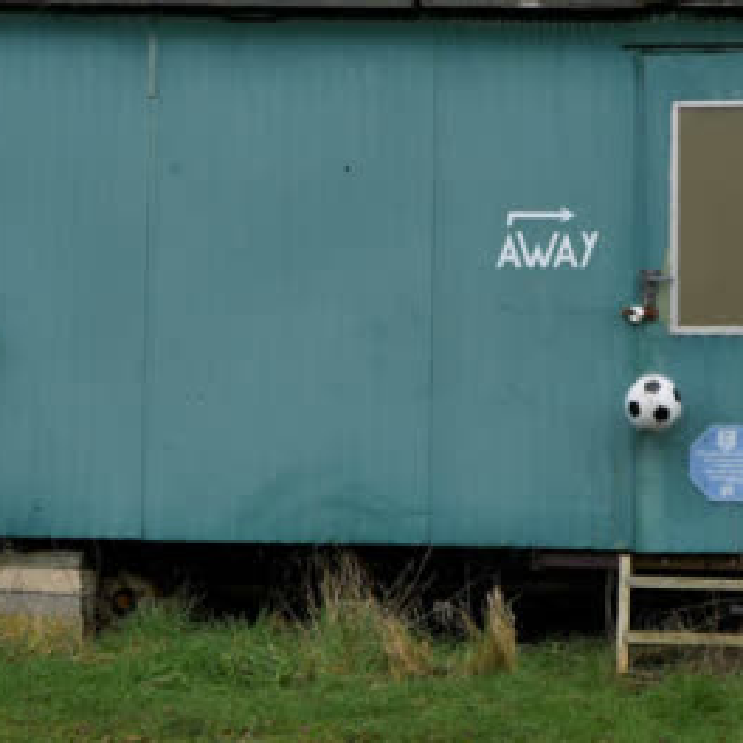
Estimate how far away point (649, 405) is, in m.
6.527
